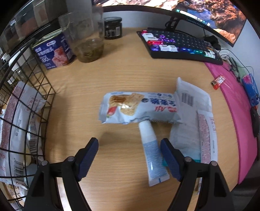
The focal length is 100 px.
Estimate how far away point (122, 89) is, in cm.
16.0
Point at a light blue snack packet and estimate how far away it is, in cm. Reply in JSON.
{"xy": [138, 107], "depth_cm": 11.6}
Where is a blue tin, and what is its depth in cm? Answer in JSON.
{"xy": [53, 53], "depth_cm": 14.5}
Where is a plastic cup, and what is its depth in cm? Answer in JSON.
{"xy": [86, 37], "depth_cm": 13.2}
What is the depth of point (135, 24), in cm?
28.5
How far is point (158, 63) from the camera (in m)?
0.192
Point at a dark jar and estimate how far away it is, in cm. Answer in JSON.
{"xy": [113, 27], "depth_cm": 20.1}
